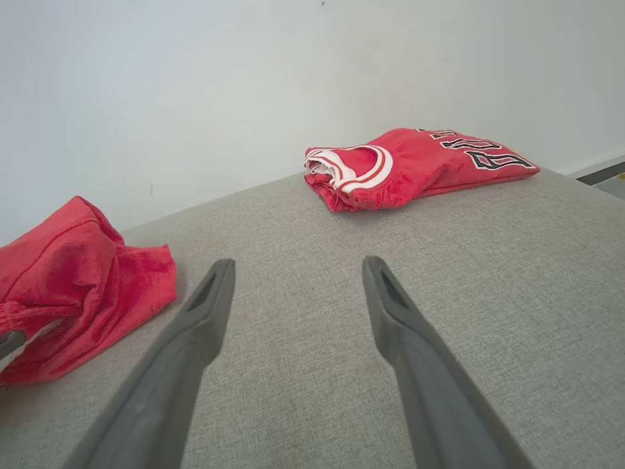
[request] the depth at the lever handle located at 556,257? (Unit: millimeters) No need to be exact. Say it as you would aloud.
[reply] lever handle not visible
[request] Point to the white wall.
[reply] 154,97
